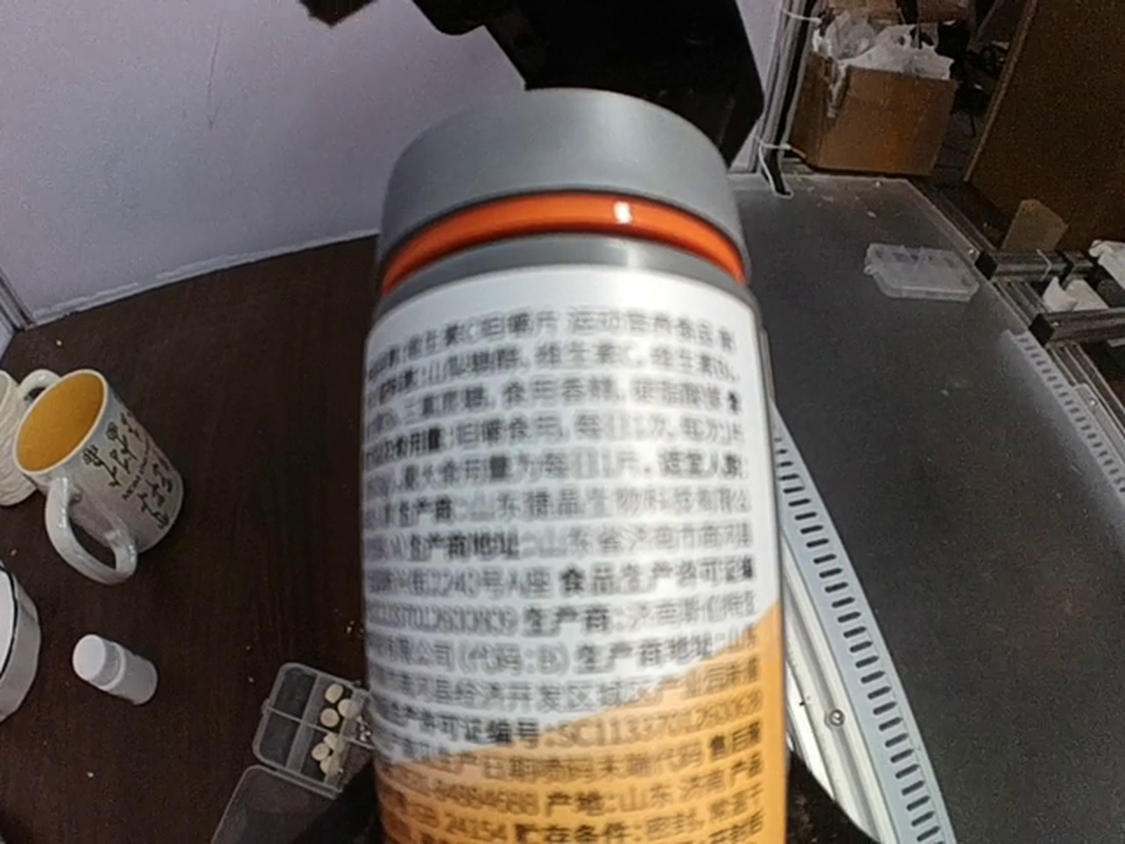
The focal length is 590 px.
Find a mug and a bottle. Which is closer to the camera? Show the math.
Mug: at (108, 482), depth ~ 30.1 cm
Bottle: at (572, 563), depth ~ 4.8 cm
Depths: 4.8 < 30.1
Answer: bottle
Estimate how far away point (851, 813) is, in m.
0.060
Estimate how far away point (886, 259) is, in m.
0.551
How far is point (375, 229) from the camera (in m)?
0.642
